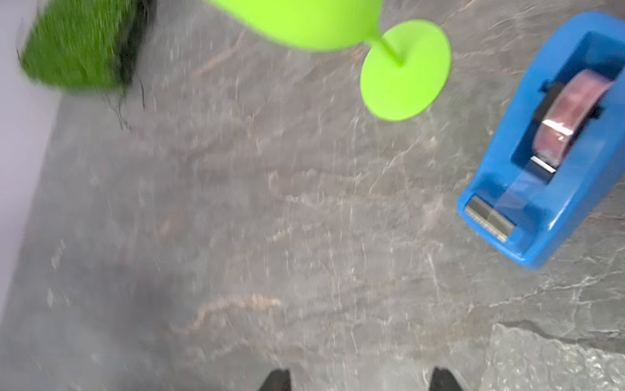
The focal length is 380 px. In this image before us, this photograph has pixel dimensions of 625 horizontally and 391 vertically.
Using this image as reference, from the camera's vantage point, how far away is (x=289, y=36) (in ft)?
0.615

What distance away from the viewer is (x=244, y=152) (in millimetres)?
376

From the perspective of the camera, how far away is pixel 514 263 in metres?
0.208

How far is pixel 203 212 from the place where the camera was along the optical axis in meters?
0.398

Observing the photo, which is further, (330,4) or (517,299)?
(517,299)

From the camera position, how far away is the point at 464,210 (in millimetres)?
195

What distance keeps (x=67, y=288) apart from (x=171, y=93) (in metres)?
0.278

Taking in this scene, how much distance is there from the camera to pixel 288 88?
356 mm

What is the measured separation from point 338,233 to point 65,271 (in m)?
0.448

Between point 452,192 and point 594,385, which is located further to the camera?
point 452,192

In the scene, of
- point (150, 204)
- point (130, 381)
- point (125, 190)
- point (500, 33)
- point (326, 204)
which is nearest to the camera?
point (500, 33)

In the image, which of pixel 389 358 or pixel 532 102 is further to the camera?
pixel 389 358

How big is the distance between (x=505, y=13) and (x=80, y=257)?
559 mm

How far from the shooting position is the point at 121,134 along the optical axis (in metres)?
0.541

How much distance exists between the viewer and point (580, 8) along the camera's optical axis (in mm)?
209

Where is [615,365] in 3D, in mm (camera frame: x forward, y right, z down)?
(166, 143, 75)

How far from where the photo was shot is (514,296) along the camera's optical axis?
205 millimetres

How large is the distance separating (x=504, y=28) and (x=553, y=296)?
0.161 meters

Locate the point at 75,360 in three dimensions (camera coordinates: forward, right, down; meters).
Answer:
(0.491, -0.275, 0.179)

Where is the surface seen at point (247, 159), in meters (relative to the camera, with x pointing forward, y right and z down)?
(0.371, -0.060, -0.033)

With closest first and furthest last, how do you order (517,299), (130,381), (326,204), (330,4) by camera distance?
1. (330,4)
2. (517,299)
3. (326,204)
4. (130,381)

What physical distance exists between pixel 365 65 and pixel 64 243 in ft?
1.649

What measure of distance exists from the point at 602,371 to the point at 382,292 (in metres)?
0.127
